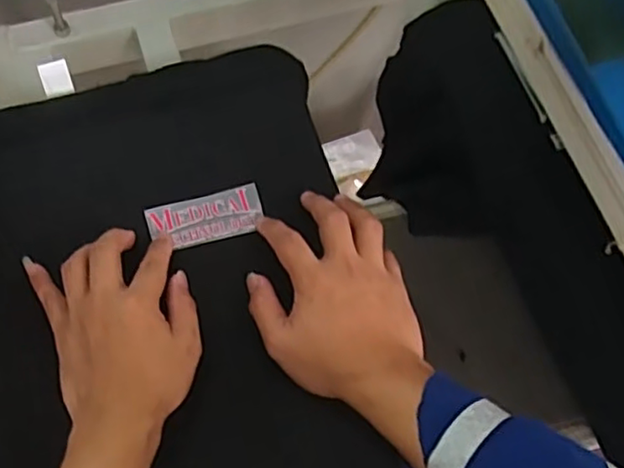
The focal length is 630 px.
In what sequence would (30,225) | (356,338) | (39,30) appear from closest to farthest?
(356,338) < (30,225) < (39,30)

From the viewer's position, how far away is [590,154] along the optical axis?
470 millimetres

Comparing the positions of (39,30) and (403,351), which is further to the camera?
(39,30)

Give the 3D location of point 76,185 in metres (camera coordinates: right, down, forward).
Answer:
(-0.198, -0.041, 0.515)

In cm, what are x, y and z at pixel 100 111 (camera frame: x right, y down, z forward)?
(-19.1, -11.1, 55.7)

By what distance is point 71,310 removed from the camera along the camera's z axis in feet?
1.40

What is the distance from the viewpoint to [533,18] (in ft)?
1.61

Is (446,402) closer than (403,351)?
Yes

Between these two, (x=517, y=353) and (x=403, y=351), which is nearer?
(x=403, y=351)

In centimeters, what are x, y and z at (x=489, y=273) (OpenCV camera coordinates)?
(15.9, 3.7, 61.3)

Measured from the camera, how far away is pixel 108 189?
51.8 cm

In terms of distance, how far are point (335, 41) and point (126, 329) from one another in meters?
0.81

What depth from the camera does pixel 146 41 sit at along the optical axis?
0.73 m

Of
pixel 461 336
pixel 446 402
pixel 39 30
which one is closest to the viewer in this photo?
pixel 446 402

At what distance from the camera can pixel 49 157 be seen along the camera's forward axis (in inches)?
20.65

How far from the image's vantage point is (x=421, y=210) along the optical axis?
70.3 cm

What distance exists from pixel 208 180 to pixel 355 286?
0.16 meters

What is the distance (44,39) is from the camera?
0.73 meters

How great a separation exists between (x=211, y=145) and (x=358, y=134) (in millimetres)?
655

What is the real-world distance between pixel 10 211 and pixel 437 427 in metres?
0.36

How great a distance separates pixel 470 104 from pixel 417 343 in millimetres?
258

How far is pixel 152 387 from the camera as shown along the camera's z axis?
0.40 metres

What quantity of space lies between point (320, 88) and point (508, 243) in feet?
2.03
